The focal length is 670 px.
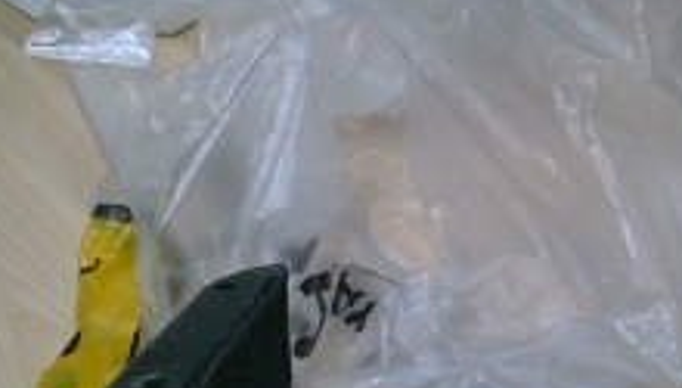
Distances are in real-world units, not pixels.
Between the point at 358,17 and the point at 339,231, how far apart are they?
0.229ft

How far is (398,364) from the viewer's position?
188 mm

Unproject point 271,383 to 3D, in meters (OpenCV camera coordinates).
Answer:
(-0.009, 0.026, 0.093)

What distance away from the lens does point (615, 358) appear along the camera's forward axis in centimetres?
16.3

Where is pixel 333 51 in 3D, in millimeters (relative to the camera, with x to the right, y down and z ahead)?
(-1, -45, 224)

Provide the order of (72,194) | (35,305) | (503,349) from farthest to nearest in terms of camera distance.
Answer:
(72,194) > (35,305) > (503,349)

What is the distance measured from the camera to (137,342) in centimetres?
20.8

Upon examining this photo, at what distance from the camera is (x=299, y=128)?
0.212 m

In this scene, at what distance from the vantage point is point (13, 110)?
0.365m

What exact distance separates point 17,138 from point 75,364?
0.168m

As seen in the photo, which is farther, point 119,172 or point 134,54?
point 134,54

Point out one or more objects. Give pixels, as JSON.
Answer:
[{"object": "crumpled clear plastic bag", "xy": [513, 212]}]

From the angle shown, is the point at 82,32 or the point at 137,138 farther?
the point at 82,32

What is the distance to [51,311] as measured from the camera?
263mm

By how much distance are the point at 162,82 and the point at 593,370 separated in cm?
18.0

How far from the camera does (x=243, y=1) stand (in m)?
0.254

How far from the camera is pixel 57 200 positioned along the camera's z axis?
308mm
